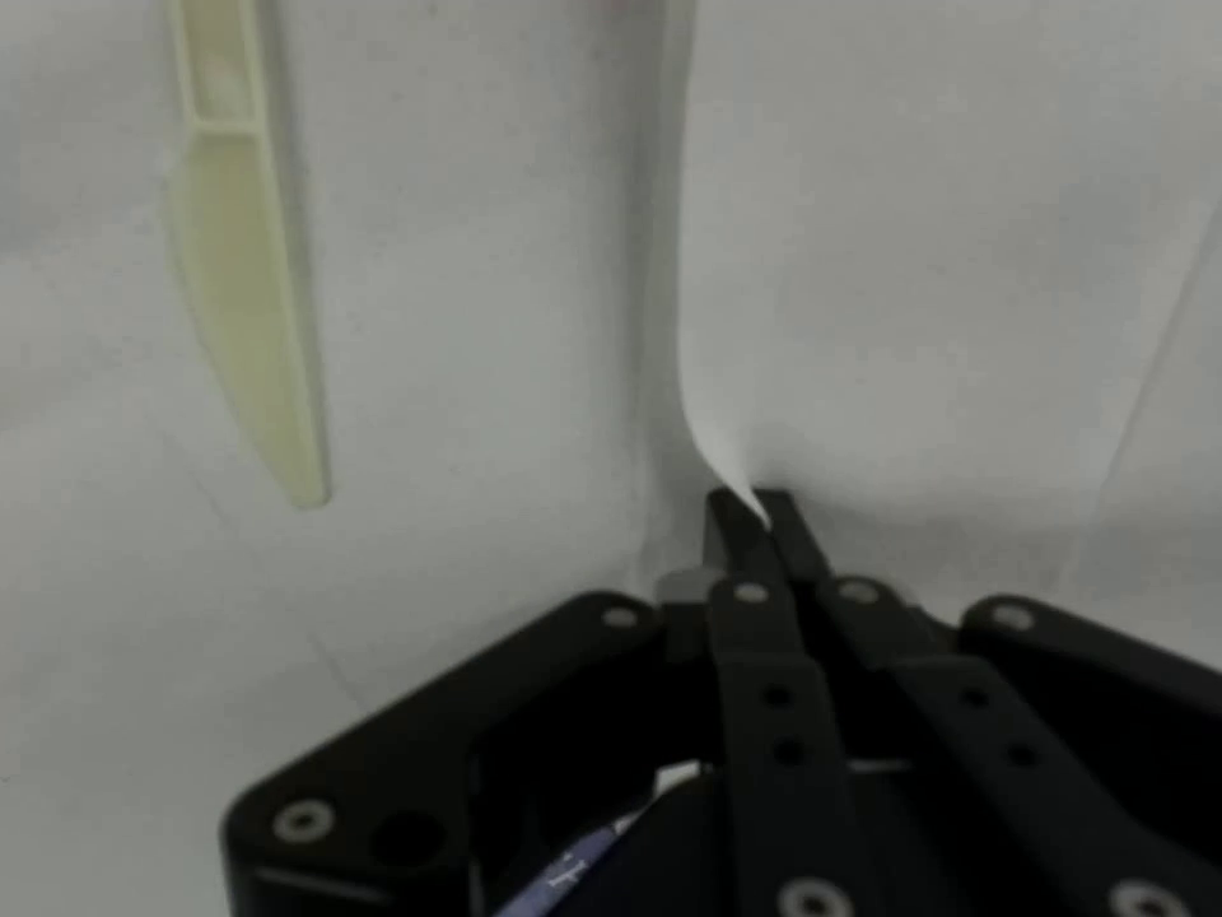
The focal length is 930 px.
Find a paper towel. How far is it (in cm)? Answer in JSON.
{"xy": [927, 256], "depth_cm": 14.5}
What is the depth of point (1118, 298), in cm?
14.8
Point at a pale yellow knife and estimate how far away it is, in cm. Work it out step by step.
Location: (251, 293)
Endpoints: (177, 264), (302, 244)
Size in pixels = sqrt((302 - 177)**2 + (264 - 244)**2) = 127 px
Real size ~ 2.0 cm
Depth = focal length * real size / size in pixels = 930 * 2.0 / 127 = 14.6 cm
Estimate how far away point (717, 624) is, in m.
0.120
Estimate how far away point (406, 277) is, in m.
0.149
